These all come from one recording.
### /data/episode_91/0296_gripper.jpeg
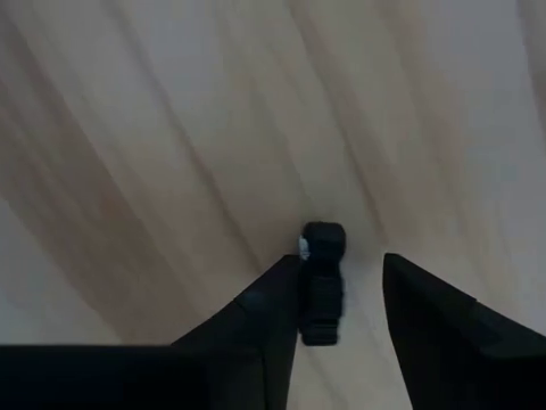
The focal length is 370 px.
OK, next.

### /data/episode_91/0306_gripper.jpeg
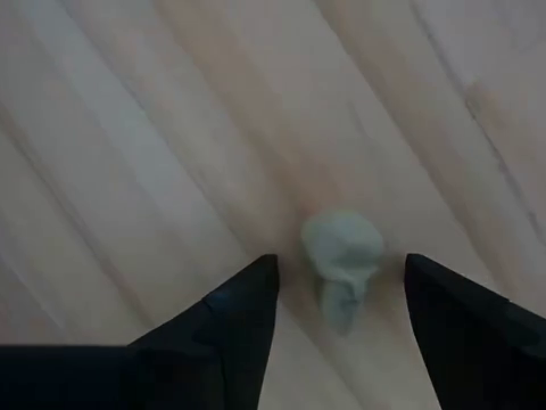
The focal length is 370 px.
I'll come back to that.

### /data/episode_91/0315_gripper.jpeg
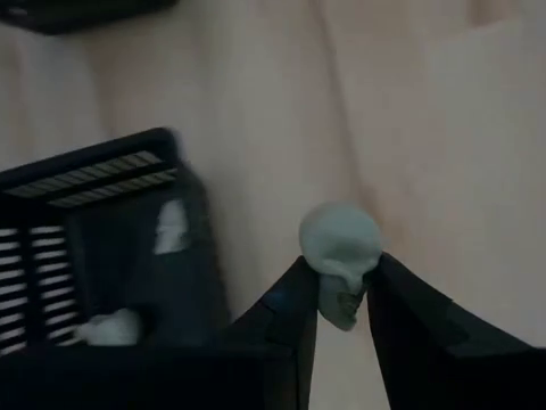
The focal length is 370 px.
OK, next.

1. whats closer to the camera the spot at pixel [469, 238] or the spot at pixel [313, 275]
spot at pixel [313, 275]
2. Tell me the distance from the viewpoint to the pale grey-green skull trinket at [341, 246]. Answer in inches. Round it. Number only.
4
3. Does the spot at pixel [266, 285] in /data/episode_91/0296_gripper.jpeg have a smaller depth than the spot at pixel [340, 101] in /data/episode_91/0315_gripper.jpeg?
yes
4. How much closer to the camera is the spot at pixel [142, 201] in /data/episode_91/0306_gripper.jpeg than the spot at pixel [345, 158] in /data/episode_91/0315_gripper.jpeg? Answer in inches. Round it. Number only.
3
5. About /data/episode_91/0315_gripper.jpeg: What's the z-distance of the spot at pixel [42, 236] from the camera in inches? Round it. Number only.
8
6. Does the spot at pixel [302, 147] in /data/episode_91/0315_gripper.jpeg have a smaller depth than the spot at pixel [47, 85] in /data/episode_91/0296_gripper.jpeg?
no
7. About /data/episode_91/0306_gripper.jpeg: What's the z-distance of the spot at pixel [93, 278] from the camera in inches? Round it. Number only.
4
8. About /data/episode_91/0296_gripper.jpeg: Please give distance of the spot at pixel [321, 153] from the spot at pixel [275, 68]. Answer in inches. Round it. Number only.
1
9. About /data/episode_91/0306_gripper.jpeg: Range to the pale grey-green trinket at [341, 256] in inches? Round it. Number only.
4
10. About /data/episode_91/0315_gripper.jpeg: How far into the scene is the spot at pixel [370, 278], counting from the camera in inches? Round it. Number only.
4
